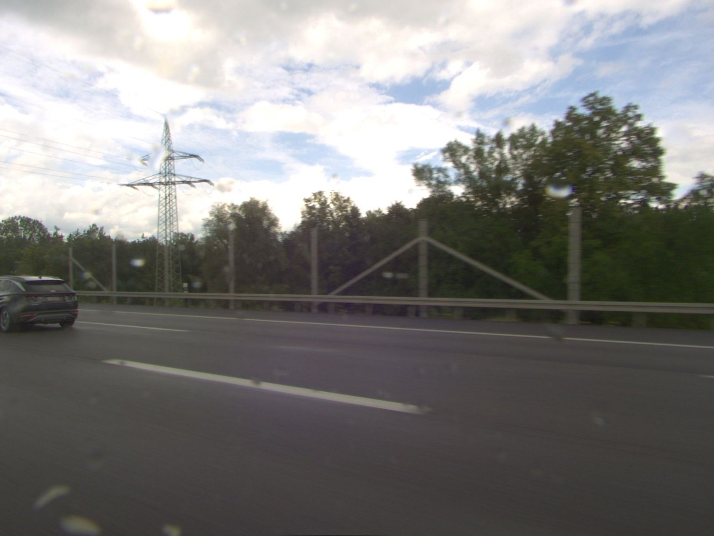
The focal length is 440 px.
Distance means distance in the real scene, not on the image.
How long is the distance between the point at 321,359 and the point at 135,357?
3598mm

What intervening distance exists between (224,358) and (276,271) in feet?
165

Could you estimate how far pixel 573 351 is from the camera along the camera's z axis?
9.34 m

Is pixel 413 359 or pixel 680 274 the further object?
pixel 680 274

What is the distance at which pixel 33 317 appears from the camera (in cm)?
1129

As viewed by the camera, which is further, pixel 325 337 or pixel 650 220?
pixel 650 220

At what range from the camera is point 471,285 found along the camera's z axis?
1671 inches

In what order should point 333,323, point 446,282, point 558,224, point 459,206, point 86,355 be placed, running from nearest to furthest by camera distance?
1. point 86,355
2. point 333,323
3. point 558,224
4. point 446,282
5. point 459,206

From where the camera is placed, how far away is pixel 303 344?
10167mm

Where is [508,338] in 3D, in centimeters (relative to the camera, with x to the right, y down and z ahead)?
(382, 173, 1137)

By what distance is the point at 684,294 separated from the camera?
33058 mm

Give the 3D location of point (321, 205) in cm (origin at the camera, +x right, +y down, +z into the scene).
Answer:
(-458, -752, 5478)

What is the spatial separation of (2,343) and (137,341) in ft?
10.4

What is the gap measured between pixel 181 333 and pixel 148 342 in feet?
5.78

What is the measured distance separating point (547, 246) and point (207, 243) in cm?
3385

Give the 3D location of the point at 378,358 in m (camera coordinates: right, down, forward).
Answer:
(0.39, 1.63, 8.25)

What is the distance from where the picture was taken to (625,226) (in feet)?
118

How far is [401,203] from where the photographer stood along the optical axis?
56.6 metres

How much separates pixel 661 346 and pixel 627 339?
3.59ft

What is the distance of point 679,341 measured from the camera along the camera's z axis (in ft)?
37.0

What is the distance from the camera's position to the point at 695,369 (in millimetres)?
7675

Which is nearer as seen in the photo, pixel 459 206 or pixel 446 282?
pixel 446 282

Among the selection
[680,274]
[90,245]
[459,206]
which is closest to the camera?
[680,274]
